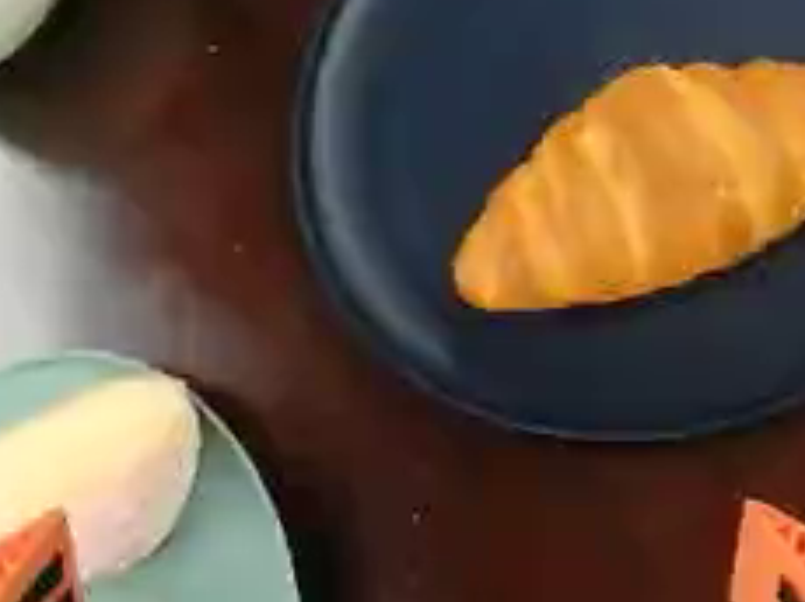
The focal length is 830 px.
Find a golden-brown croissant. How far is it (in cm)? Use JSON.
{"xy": [687, 180], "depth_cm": 23.9}
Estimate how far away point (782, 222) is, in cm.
24.4
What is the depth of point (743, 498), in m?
0.25
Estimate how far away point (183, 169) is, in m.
0.38
